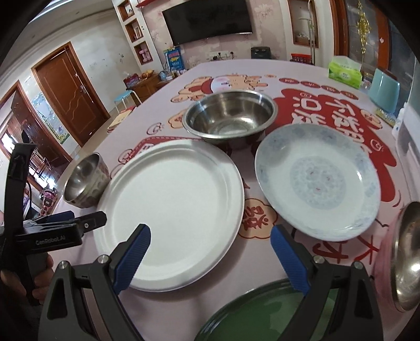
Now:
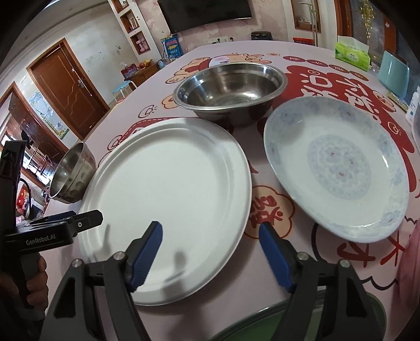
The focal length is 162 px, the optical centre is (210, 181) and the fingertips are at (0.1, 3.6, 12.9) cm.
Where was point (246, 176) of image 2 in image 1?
[241, 191]
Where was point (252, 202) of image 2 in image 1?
[245, 211]
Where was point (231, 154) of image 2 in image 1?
[230, 174]
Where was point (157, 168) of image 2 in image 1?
[167, 182]
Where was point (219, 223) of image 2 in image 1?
[218, 227]
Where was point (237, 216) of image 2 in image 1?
[232, 223]
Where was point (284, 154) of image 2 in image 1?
[270, 174]
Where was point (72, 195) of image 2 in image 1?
[88, 201]
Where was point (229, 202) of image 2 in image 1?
[227, 211]
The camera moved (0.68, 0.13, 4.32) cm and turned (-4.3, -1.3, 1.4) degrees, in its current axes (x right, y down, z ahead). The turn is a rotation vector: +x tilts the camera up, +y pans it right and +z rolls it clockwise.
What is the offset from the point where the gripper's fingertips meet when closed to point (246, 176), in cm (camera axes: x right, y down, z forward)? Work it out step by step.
Same point in image 1: (241, 191)
Lens distortion: small
Without the rotation = (241, 191) rotated by (4.3, 1.3, -1.4) degrees = (245, 178)
Parallax in y = 178 − 176 = 2 px, too small to triangulate
Depth ≈ 13.9 cm
Right of the camera = (x − centre x) × depth / focal length = (246 − 210) × 13.9 / 162 = 3.1 cm
Down from the camera = (y − centre y) × depth / focal length = (176 − 181) × 13.9 / 162 = -0.4 cm
From the fingertips = (right, down, depth) − fingertips = (3.1, -0.4, 13.9) − (0.1, 3.6, 12.9) = (3.0, -4.0, 1.0) cm
If I closed now, would that point be between the fingertips? no
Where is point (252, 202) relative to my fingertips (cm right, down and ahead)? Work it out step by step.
Same point in image 1: (245, 211)
Lens distortion: small
Without the rotation = (245, 211) rotated by (4.3, 1.3, -1.4) degrees = (249, 198)
Parallax in y = 198 − 202 = -4 px, too small to triangulate
Depth ≈ 13.9 cm
Right of the camera = (x − centre x) × depth / focal length = (252 − 210) × 13.9 / 162 = 3.6 cm
Down from the camera = (y − centre y) × depth / focal length = (202 − 181) × 13.9 / 162 = 1.8 cm
From the fingertips = (right, down, depth) − fingertips = (3.6, 1.8, 13.9) − (0.1, 3.6, 12.9) = (3.5, -1.8, 1.0) cm
If I closed now, would that point be between the fingertips? maybe
